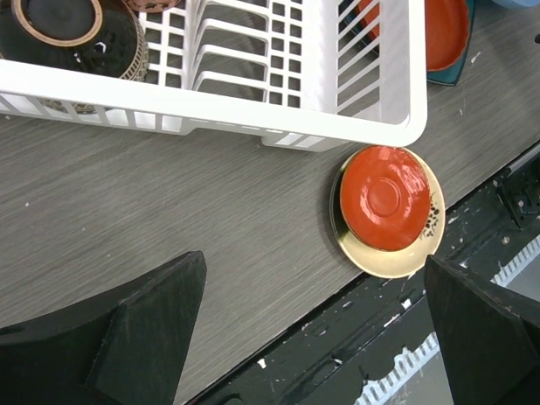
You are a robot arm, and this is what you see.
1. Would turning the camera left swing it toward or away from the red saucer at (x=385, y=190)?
away from
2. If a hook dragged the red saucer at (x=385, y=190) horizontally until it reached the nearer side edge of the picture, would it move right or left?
right
